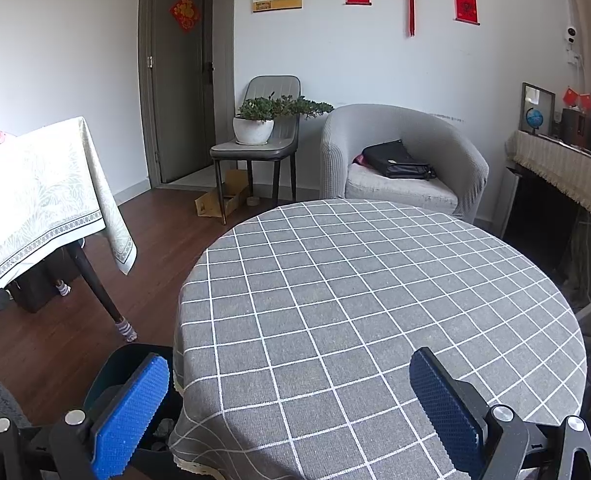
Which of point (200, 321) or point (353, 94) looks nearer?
point (200, 321)

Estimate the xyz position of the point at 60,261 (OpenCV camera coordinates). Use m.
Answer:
(-1.051, 0.072, 1.046)

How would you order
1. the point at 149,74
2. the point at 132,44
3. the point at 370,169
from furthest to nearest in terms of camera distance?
the point at 149,74, the point at 132,44, the point at 370,169

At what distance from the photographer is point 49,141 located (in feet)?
1.546

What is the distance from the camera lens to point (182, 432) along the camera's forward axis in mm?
209

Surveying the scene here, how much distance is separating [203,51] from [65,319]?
2.636 meters

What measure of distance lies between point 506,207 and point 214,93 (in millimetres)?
2746

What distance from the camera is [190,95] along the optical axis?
2.494m

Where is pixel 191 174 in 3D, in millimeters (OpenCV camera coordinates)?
(-961, -619, 2646)

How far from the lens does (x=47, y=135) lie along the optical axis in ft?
1.518

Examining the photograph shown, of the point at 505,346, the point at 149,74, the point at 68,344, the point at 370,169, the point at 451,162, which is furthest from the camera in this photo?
the point at 149,74

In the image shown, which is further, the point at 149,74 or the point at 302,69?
the point at 149,74

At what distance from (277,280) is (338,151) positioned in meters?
0.891

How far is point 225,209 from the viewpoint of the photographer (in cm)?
173.3

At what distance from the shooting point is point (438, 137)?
1316 mm

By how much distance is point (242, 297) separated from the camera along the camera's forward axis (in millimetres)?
292

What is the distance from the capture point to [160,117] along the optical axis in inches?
88.55

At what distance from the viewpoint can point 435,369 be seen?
0.086 metres

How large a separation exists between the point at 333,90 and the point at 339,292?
5.319 feet

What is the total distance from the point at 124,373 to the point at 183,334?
1.357 ft

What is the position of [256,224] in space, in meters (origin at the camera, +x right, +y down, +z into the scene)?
(-0.057, -0.022, 0.438)

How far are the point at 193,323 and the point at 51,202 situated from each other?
54.8cm

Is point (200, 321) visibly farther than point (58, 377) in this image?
No
